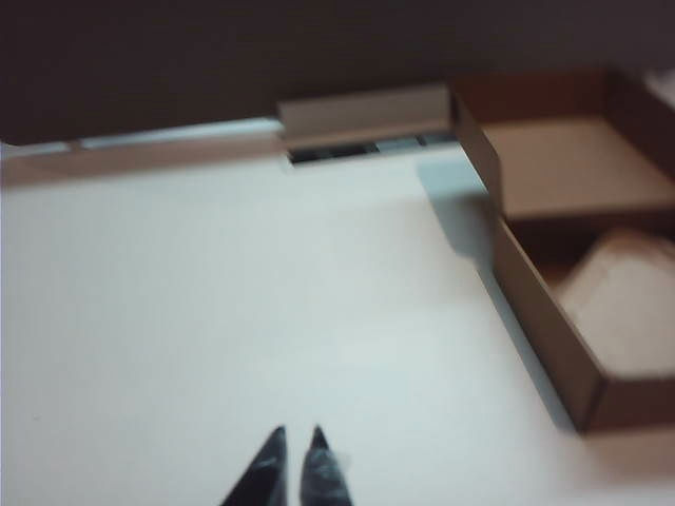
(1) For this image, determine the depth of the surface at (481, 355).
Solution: Around 402 millimeters.
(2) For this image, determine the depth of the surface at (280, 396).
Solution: Around 375 millimeters.
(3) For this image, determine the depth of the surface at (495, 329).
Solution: Around 426 millimeters.
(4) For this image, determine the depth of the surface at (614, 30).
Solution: Around 752 millimeters.
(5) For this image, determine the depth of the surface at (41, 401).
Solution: Around 376 millimeters.
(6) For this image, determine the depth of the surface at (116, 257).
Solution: Around 523 millimeters.
